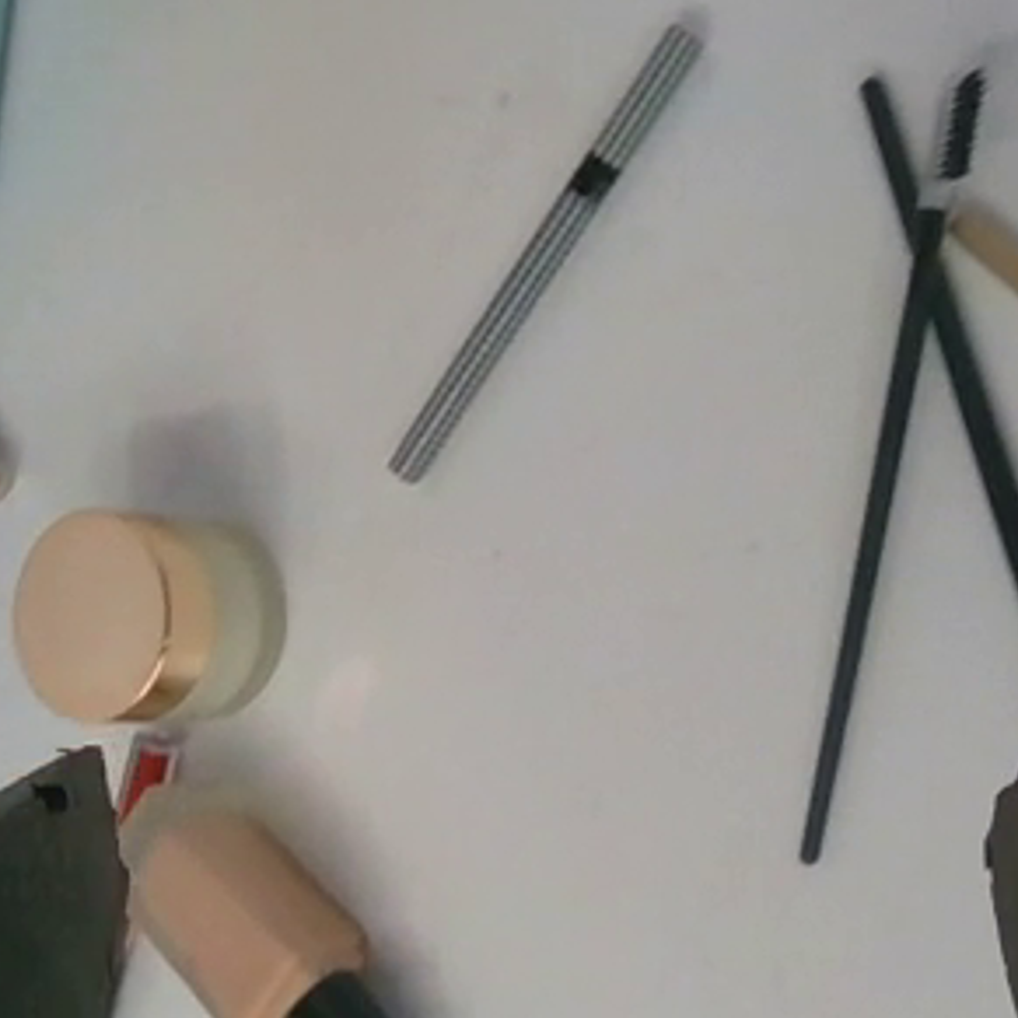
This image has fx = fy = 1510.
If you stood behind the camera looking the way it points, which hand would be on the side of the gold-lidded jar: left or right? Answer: left
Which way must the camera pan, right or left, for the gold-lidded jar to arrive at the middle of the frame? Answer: left
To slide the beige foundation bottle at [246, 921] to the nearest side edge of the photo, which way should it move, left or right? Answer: left
